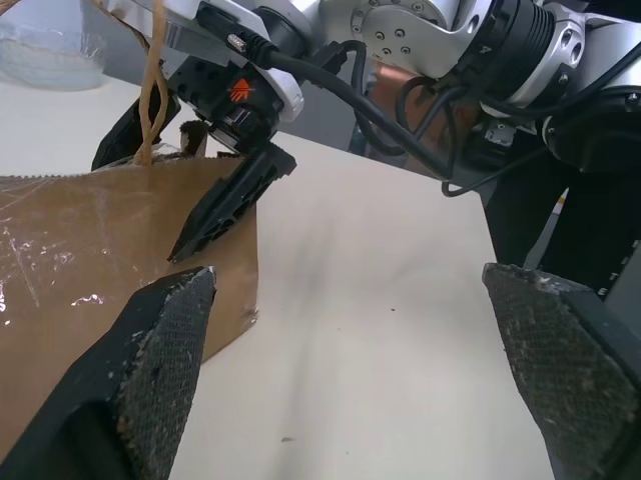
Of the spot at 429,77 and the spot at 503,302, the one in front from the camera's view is the spot at 503,302.
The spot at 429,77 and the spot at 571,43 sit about 79 millimetres from each other.
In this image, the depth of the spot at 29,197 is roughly 155 millimetres.
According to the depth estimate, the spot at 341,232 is 422 millimetres from the camera.
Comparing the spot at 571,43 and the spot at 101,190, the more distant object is the spot at 571,43.
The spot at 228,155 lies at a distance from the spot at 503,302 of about 164 millimetres.
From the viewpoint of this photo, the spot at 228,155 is 214 millimetres away.
